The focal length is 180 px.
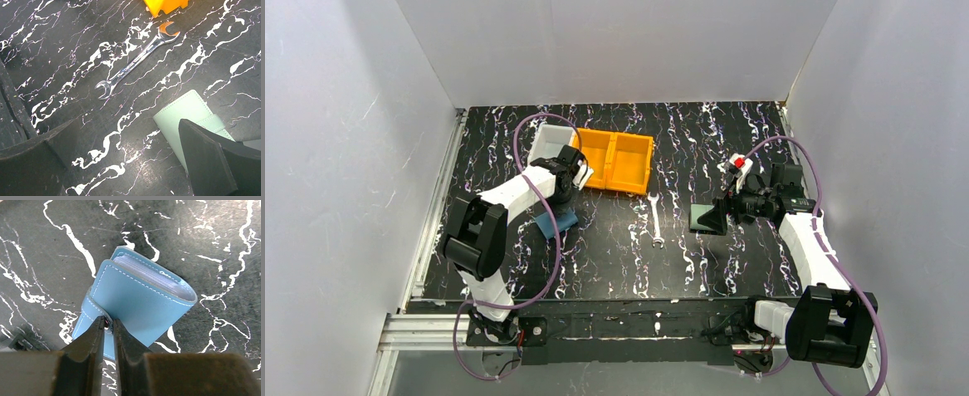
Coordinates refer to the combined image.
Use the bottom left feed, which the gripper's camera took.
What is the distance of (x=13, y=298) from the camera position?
0.197m

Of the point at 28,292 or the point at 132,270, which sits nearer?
the point at 132,270

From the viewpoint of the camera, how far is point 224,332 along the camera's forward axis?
0.587ft

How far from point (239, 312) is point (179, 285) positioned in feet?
0.213

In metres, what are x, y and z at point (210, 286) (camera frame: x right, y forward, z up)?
(0.065, 0.151, 0.009)

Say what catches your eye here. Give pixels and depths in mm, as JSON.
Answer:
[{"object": "black marbled tabletop", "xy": [227, 249], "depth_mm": 132}, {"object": "small blue folding card holder", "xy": [141, 298], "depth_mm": 131}]

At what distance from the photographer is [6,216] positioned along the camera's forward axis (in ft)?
0.454

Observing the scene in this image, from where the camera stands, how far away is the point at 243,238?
126mm

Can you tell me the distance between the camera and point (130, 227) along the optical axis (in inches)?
5.16

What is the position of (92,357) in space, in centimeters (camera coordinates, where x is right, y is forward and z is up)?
(-1.5, 6.7, -2.3)

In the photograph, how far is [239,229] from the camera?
0.123 m

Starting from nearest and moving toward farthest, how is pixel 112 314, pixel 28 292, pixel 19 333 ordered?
pixel 112 314 < pixel 28 292 < pixel 19 333

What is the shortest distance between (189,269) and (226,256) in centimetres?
2.6

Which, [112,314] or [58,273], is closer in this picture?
[112,314]

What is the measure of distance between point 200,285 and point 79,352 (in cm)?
11.6

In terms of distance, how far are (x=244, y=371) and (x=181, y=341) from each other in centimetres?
16.8

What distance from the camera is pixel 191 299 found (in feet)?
0.438

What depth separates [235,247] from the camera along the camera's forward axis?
130 mm
